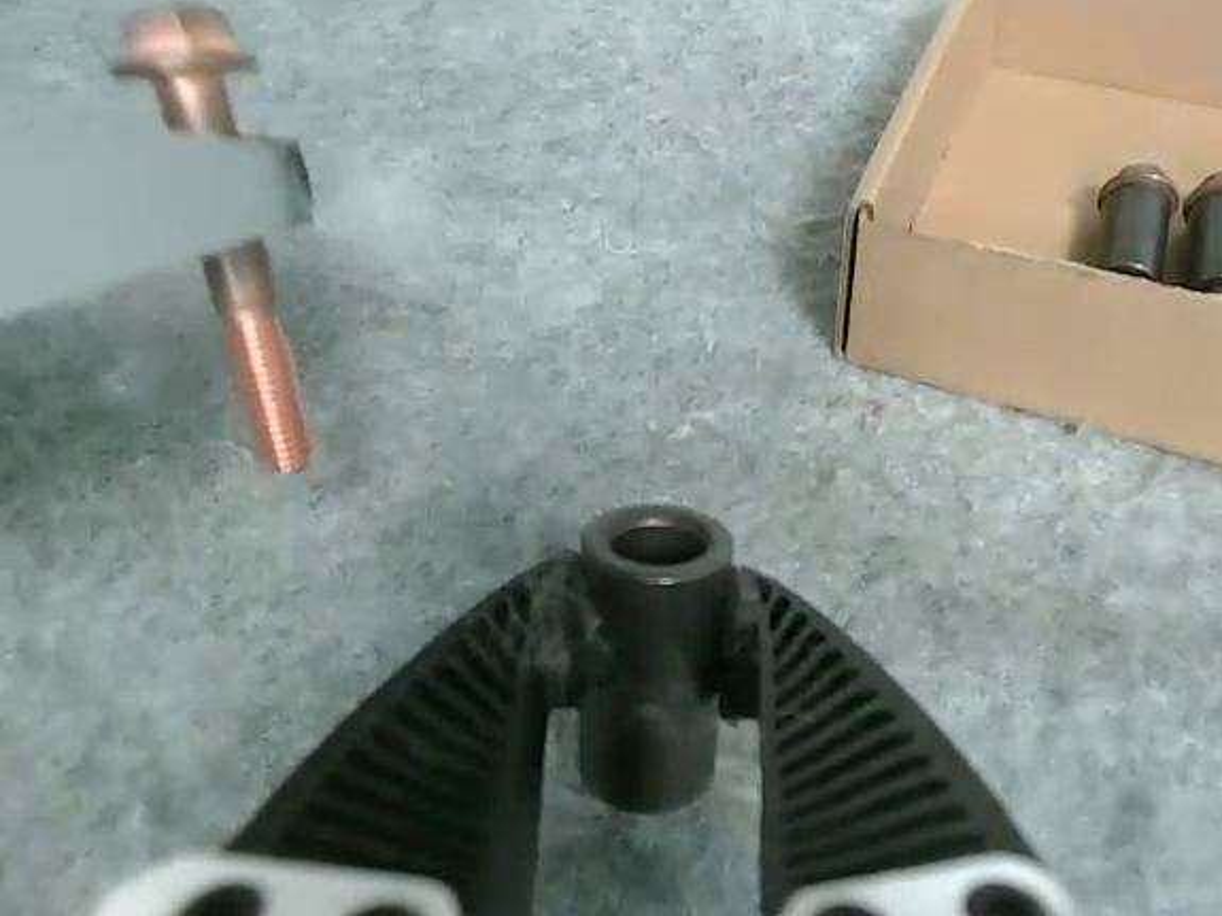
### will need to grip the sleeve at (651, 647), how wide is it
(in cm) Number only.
1.6

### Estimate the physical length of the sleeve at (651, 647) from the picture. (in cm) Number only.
3.8

